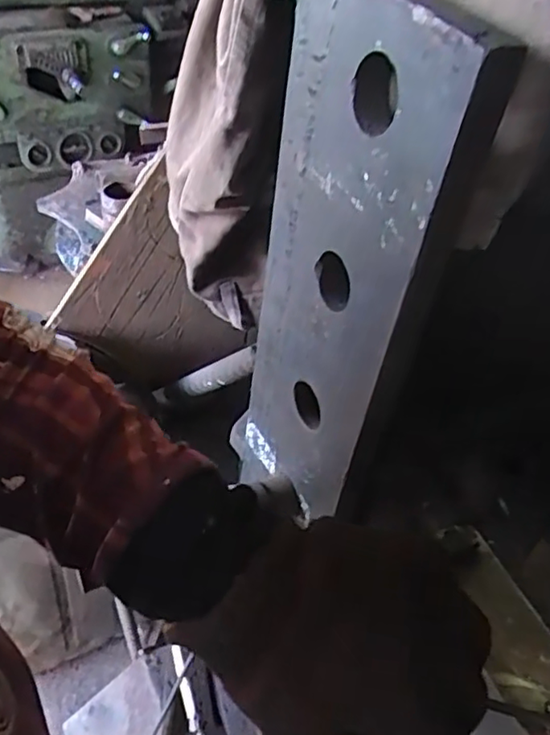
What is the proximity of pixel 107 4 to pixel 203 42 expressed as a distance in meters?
1.722

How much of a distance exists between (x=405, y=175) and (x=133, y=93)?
1913mm

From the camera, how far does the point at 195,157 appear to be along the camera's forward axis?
38.3 centimetres

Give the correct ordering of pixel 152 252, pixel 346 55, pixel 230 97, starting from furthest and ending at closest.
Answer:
1. pixel 152 252
2. pixel 230 97
3. pixel 346 55

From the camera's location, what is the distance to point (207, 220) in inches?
17.13

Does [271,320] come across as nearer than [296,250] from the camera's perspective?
No

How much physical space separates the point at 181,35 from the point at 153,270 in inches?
57.94

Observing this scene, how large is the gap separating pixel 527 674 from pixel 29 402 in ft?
0.945

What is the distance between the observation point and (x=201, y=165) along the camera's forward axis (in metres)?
0.377

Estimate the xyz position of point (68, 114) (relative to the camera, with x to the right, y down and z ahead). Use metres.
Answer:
(-0.627, -0.765, 1.867)

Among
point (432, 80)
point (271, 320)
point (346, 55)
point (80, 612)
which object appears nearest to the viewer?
point (432, 80)

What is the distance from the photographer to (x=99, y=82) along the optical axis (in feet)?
6.159

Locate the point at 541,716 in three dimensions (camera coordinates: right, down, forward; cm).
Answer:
(13.4, 17.5, 30.7)

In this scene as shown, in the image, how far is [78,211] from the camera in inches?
34.52

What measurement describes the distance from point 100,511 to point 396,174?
19.0 centimetres

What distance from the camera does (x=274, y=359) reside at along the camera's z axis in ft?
1.399

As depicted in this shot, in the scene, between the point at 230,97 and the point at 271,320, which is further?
the point at 271,320

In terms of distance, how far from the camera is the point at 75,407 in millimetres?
278

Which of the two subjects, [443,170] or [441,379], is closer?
[443,170]

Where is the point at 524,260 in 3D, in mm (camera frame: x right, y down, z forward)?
(217, -93, 547)

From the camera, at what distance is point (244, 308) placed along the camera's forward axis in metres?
0.519

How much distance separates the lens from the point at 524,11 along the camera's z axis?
9.78 inches

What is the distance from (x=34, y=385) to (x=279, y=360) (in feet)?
0.593
